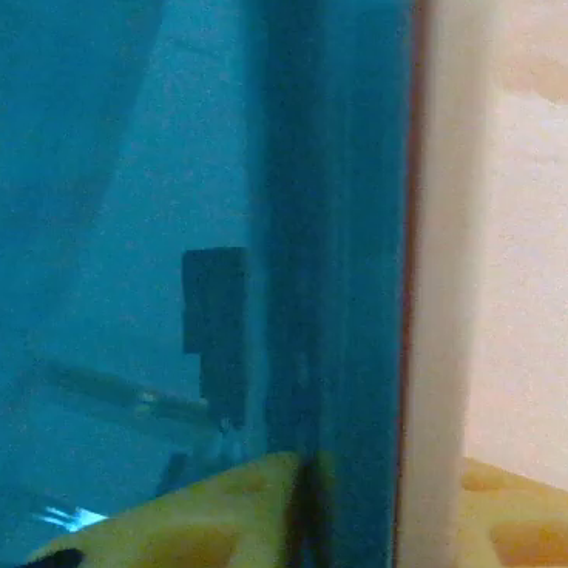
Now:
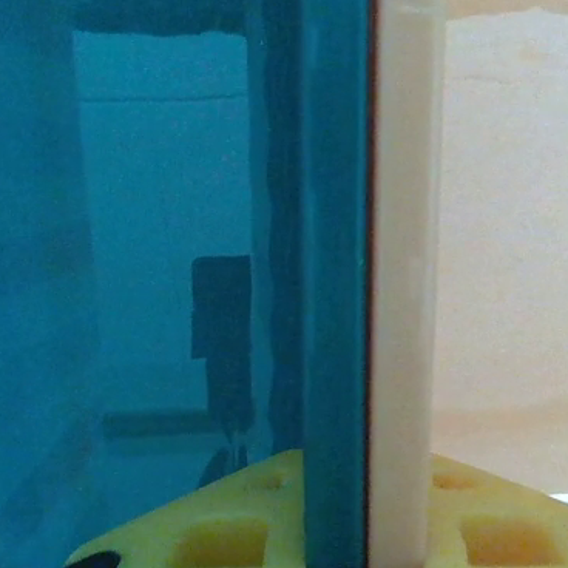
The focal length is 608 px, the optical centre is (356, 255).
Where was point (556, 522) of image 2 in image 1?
on the gripper
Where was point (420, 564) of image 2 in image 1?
on the gripper
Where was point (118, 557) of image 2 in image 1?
on the gripper
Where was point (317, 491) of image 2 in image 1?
on the gripper
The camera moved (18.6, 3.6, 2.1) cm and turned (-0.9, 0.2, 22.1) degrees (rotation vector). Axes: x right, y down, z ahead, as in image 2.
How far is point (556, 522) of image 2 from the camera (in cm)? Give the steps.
In image 1: it moves with the camera, so can't triangulate
Estimated depth ≈ 6.7 cm
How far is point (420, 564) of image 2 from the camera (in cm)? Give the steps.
In image 1: it moves with the camera, so can't triangulate
Estimated depth ≈ 6.0 cm
